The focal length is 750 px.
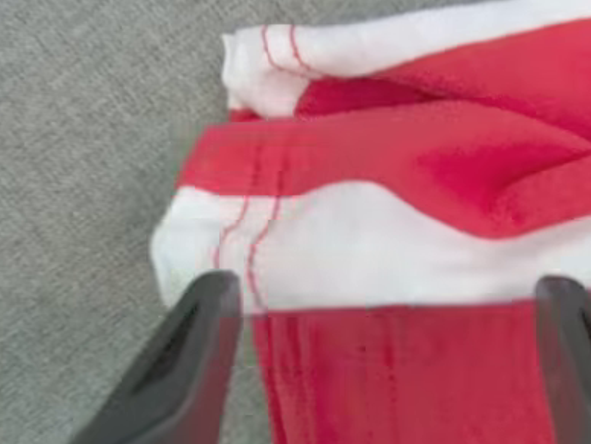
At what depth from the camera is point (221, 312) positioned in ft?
0.319

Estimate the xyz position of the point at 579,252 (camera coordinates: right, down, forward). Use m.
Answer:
(0.047, 0.005, 0.119)

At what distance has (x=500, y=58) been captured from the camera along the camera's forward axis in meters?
0.138

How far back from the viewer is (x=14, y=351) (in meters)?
0.159

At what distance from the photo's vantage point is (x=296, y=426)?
158 millimetres

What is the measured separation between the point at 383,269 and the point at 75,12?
86 mm

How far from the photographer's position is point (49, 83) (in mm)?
158

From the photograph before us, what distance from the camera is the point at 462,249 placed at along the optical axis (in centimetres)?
11.8

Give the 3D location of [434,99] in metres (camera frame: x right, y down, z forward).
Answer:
(0.027, -0.024, 0.142)

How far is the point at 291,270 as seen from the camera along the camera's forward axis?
0.122 metres

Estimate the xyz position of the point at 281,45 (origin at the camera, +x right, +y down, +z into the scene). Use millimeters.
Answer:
(-2, -34, 145)

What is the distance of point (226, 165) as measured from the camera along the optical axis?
12.8 cm

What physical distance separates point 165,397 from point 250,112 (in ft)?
0.269

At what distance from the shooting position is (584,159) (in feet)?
0.412
